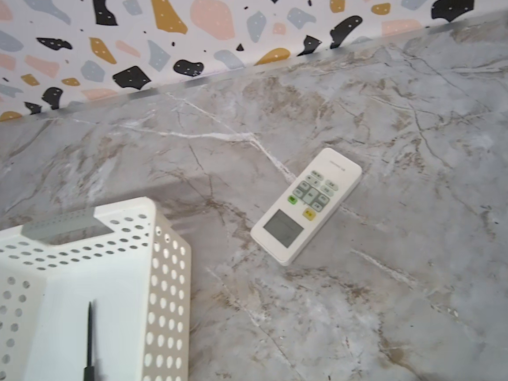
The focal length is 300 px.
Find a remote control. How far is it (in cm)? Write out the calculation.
Location: (304, 207)
Opposite edges: (266, 251), (346, 158)
Size in the image = sqrt((346 - 266)^2 + (251 - 158)^2) = 123 px
True size ≈ 12.8 cm
Distance = focal length * true size / size in the image = 300 * 12.8 / 123 = 31.2 cm
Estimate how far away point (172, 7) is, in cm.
40.1
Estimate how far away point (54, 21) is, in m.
0.411
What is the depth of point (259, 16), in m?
0.416
